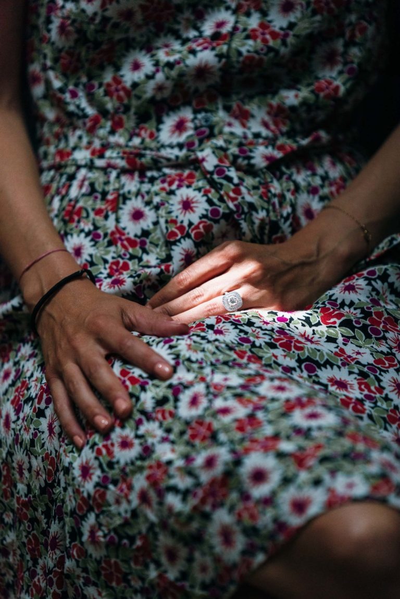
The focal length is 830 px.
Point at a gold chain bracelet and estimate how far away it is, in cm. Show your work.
Location: (355, 220)
Edges: (328, 203), (372, 238)
Size in the image = sqrt((372 - 328)**2 + (238 - 203)**2) = 56 px
Actual size ~ 5.2 cm
Distance = focal length * actual size / size in the image = 830 * 5.2 / 56 = 77.1 cm
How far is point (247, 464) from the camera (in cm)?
54.2
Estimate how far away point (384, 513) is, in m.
0.521
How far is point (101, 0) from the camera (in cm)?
74.7
